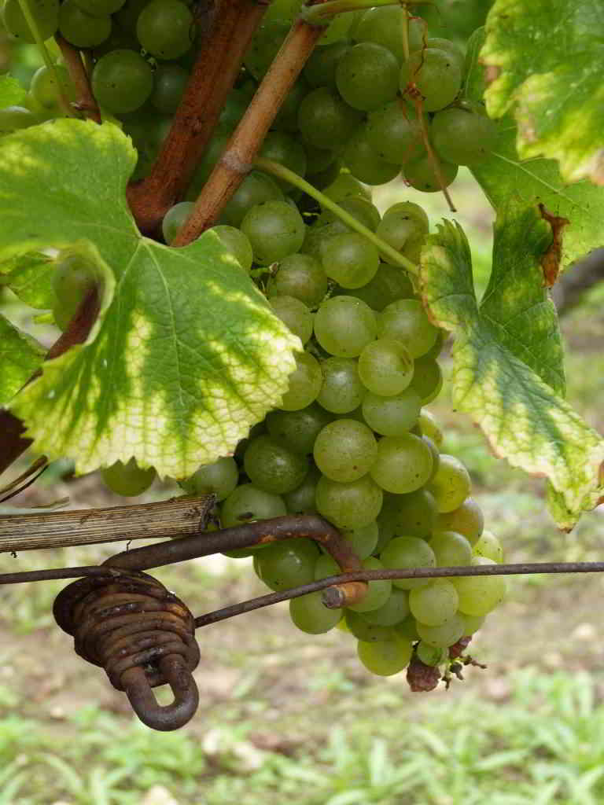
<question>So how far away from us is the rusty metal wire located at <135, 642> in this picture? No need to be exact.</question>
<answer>320 mm.</answer>
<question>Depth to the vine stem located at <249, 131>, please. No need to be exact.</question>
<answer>320 mm.</answer>
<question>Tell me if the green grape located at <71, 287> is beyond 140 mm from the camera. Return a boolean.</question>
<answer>True</answer>
